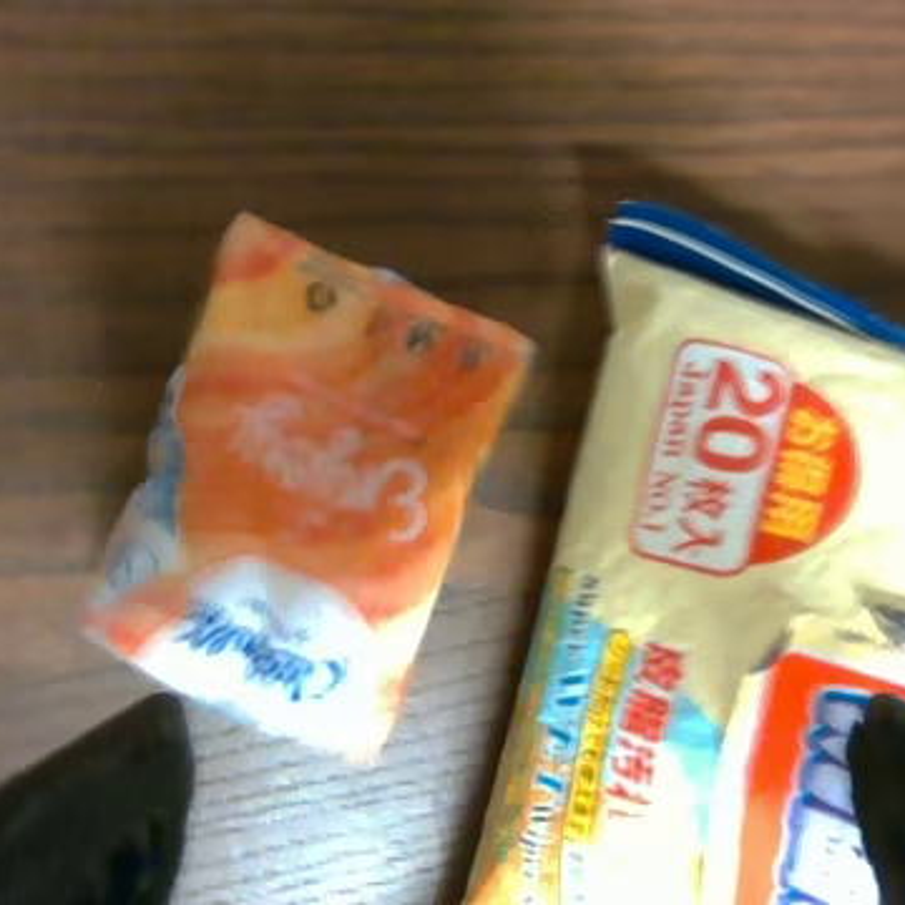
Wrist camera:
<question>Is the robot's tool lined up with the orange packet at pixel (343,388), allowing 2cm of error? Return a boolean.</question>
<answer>false</answer>
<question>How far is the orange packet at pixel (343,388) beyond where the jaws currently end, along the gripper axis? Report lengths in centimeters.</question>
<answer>4.4</answer>
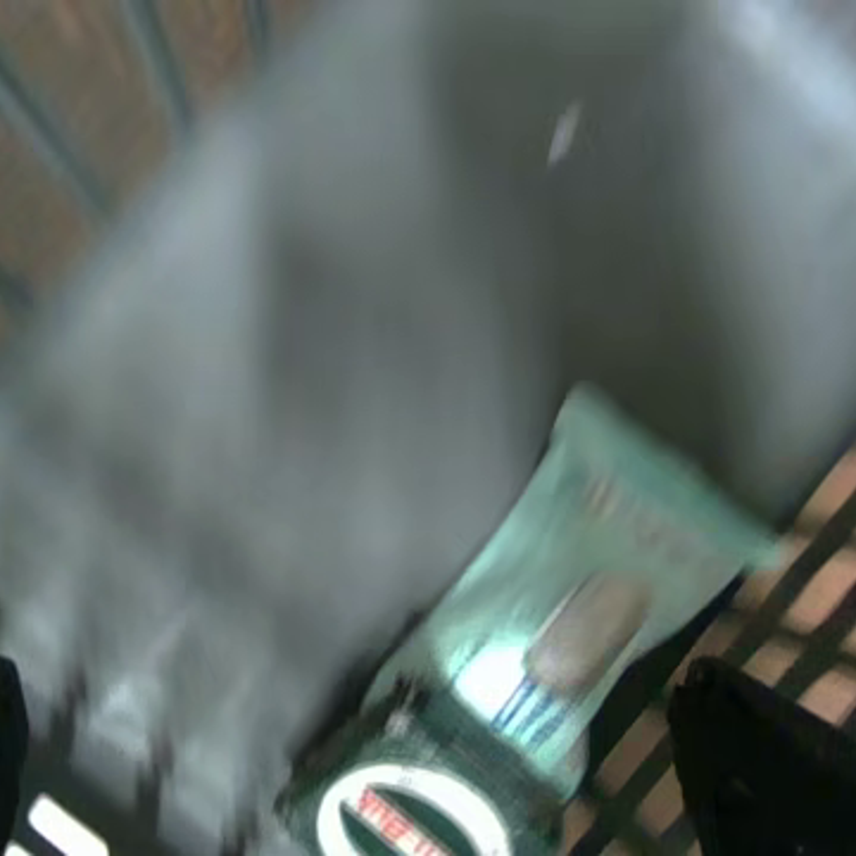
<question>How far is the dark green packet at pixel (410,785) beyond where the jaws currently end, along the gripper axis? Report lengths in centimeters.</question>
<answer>7.8</answer>
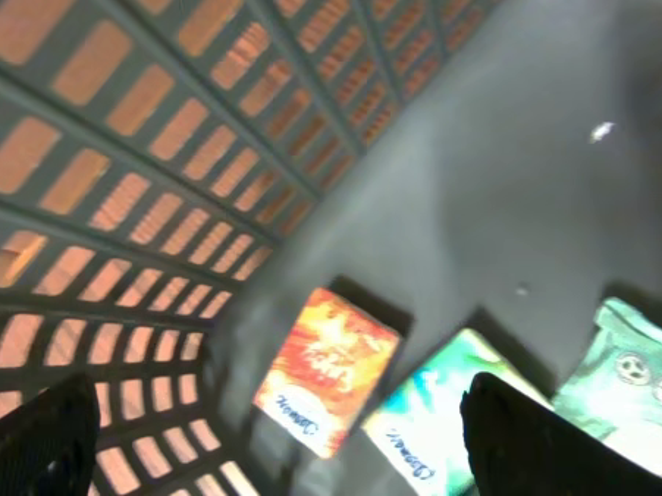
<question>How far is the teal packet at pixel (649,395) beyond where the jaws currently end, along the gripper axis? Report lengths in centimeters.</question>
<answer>7.5</answer>
